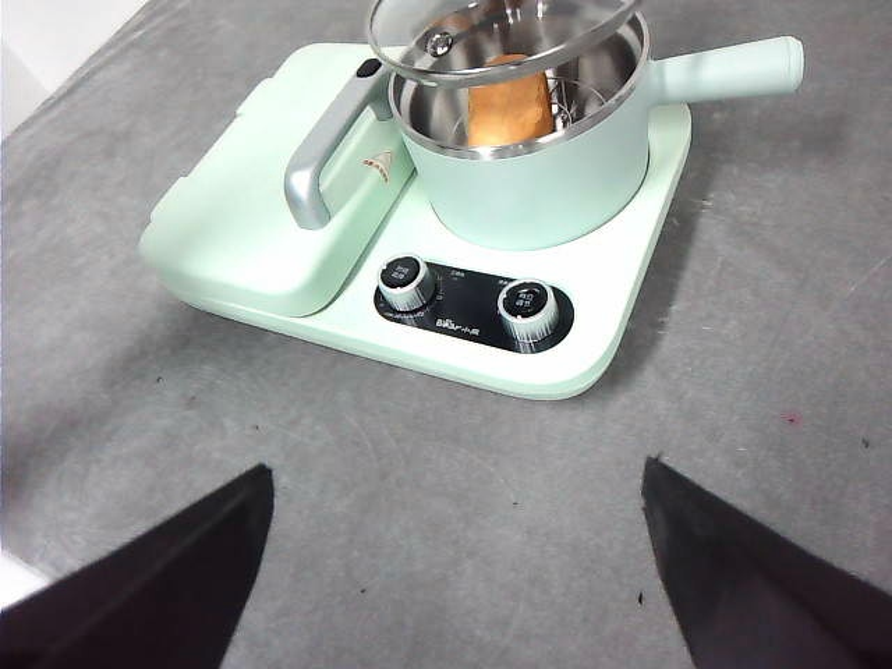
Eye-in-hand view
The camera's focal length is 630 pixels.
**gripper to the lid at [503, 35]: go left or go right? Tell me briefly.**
The lid at [503, 35] lies to the gripper's right.

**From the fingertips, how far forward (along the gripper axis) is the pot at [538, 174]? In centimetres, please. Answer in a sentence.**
The approach depth from the fingertips to the pot at [538, 174] is about 25.5 centimetres.

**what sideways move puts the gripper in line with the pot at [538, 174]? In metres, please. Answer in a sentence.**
Laterally, the pot at [538, 174] lies away from the gripper tips by 0.045 metres right.

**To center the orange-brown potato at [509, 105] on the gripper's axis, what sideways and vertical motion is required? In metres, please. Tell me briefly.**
The gripper should go 0.030 metres right and 0.063 metres up.

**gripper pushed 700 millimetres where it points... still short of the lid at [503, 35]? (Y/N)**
N

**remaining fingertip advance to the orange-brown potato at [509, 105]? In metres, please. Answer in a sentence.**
The approach-axis offset between the TCP and the orange-brown potato at [509, 105] is 0.282 metres.

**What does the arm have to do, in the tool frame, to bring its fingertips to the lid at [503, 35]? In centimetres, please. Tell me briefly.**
Move 3.0 centimetres right, 10.4 centimetres up and 34.8 centimetres forward.

